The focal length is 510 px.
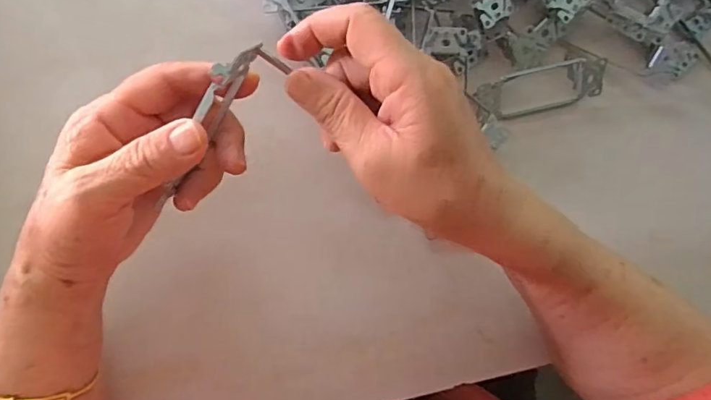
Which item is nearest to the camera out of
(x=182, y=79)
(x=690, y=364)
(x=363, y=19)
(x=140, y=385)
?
(x=363, y=19)

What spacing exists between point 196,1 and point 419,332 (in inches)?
11.87

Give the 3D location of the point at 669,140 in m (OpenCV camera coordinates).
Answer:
(0.259, -0.049, 0.421)

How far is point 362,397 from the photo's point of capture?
374 millimetres

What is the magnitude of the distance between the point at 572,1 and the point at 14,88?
0.413m

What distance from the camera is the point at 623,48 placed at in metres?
0.417

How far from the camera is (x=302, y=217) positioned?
380mm

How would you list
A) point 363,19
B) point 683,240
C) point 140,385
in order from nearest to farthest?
point 363,19 → point 140,385 → point 683,240

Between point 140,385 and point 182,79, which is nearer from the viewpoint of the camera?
point 182,79

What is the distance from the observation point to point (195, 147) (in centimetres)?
24.8

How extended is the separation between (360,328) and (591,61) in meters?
0.271

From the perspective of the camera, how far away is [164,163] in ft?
0.809

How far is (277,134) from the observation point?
37.3 centimetres

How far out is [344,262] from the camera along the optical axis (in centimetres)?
38.2

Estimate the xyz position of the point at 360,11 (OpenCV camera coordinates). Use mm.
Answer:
(3, -92, 246)

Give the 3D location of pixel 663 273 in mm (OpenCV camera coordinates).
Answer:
(243, 57, 409)

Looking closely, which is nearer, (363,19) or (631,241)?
(363,19)

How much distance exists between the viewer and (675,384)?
313mm

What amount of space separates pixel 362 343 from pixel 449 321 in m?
0.069

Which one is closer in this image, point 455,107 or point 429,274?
point 455,107

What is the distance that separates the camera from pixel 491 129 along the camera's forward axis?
381mm

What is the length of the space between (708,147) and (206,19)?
0.414m

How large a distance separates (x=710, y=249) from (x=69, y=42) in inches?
20.32
